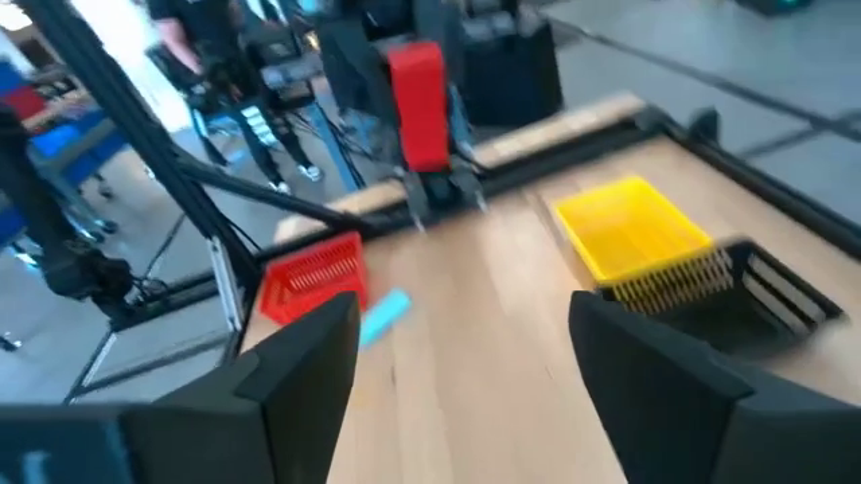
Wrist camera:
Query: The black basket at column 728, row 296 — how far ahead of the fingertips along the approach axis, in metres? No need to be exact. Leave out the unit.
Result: 0.28
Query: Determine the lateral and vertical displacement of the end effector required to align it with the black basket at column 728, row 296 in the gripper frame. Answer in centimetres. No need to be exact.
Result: 29 right, 15 down
